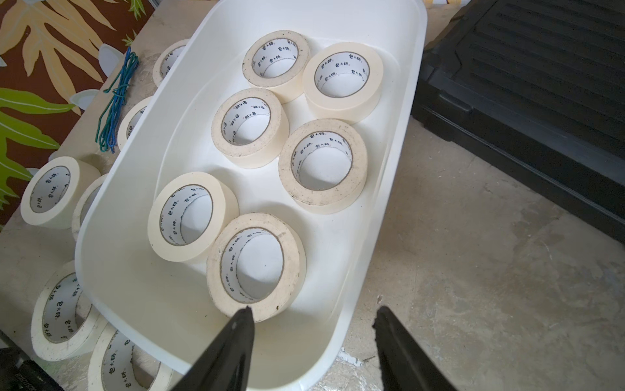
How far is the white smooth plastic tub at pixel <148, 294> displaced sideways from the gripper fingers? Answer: 197 mm left
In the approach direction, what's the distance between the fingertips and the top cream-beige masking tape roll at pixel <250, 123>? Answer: 320 mm
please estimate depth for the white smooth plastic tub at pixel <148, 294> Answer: 264 mm
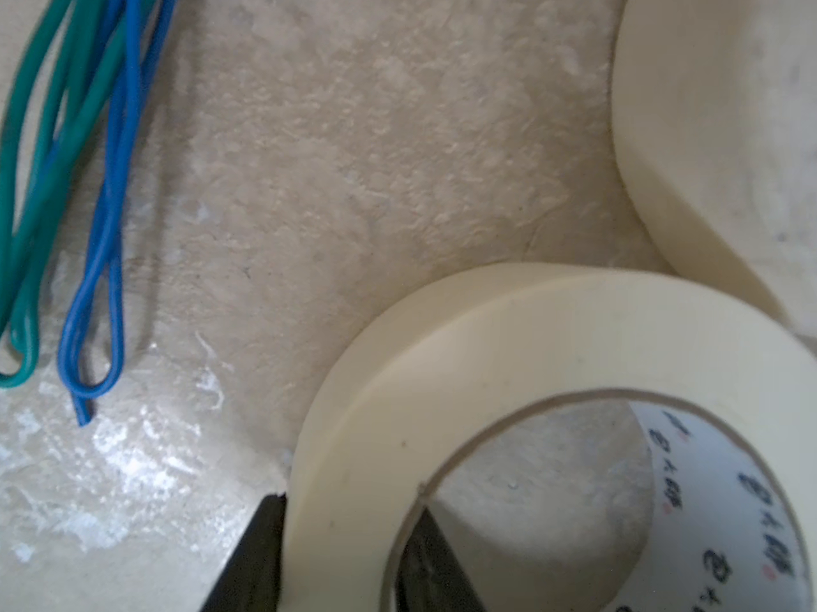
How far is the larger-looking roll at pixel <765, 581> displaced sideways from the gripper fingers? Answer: 81 mm right
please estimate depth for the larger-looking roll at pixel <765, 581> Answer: 83 mm
